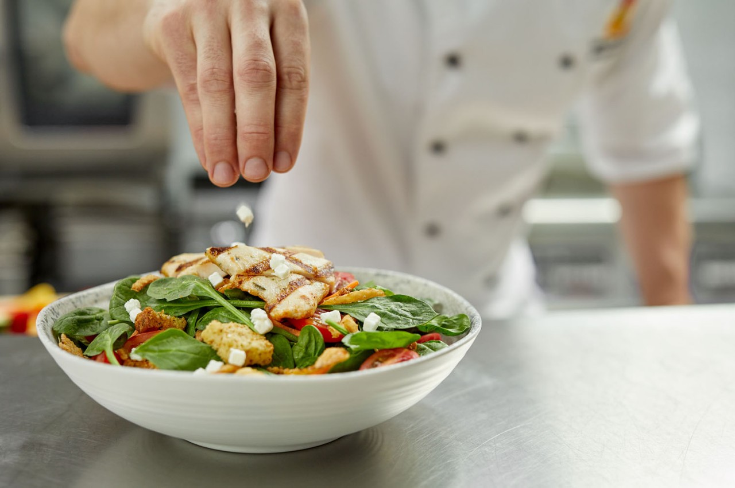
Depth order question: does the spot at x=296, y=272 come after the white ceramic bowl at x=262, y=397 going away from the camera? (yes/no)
Yes.

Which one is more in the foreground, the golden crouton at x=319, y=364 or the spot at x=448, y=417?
The golden crouton at x=319, y=364 is nearer.

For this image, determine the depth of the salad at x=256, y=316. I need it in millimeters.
That's 523 millimeters.

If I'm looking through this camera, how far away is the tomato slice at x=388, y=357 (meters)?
The tomato slice at x=388, y=357 sits about 0.512 meters away.

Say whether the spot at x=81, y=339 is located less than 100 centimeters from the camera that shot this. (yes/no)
Yes.

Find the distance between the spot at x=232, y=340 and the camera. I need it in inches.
That's 19.3 inches.

